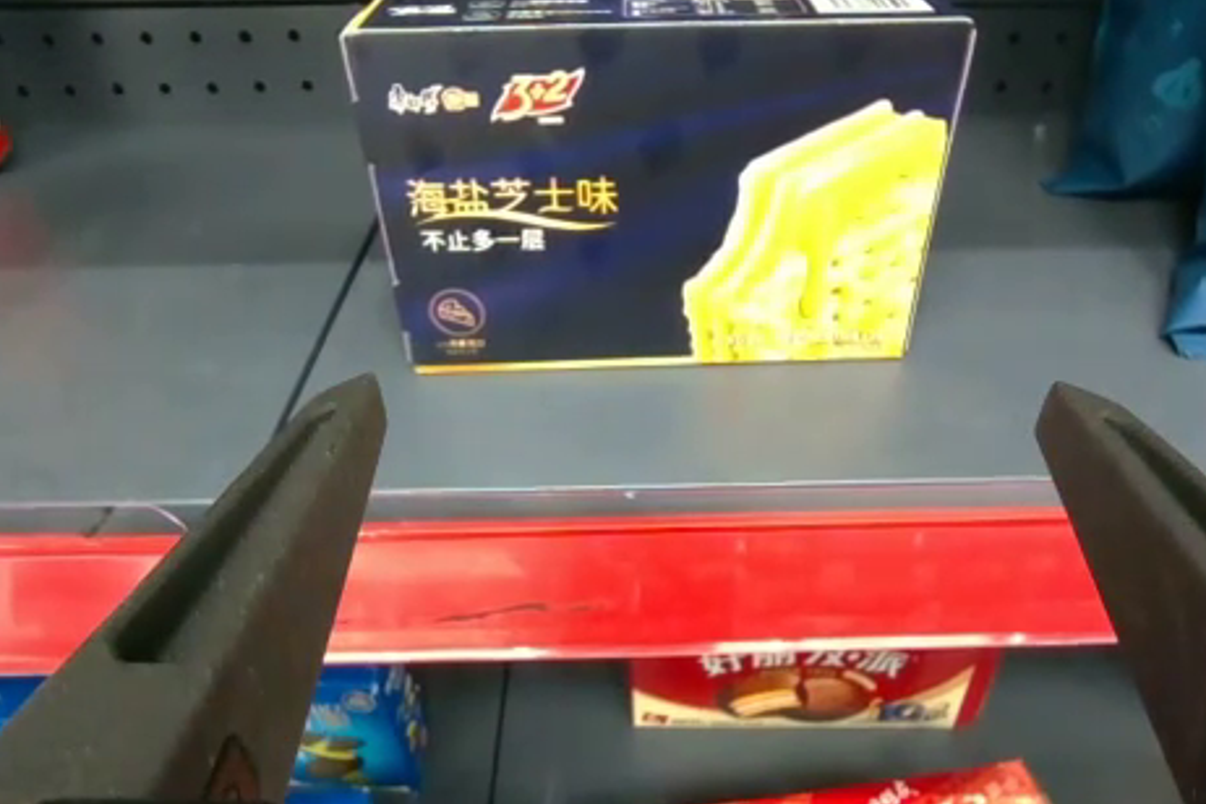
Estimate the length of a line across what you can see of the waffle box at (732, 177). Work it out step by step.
Real span: about 20.4 cm
Edges: (375, 187), (944, 172)
Span in pixels = sqrt((944 - 375)^2 + (187 - 172)^2) = 569 px
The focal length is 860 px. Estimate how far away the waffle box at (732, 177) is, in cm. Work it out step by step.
Depth = focal length * real span / span in pixels = 860 * 20.4 / 569 = 30.8 cm
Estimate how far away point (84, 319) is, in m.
0.36
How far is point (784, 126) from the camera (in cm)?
29.6
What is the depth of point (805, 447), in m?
0.30
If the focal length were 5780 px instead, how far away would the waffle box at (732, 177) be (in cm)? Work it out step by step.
Depth = focal length * real span / span in pixels = 5780 * 20.4 / 569 = 207.2 cm
